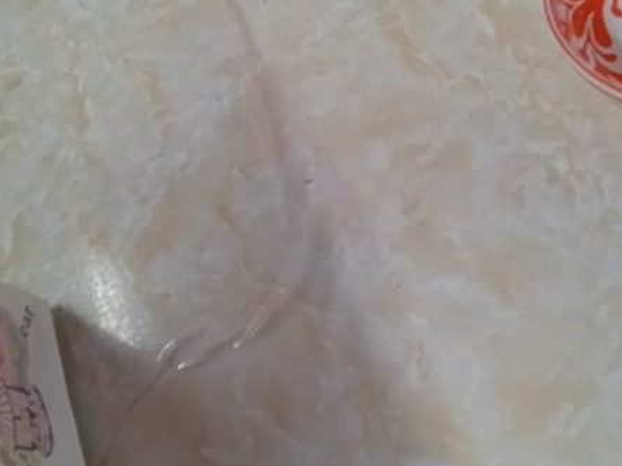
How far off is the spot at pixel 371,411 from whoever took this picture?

About 315 mm.

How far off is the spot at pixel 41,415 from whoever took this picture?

About 330 mm.

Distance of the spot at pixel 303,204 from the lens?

About 362 mm.

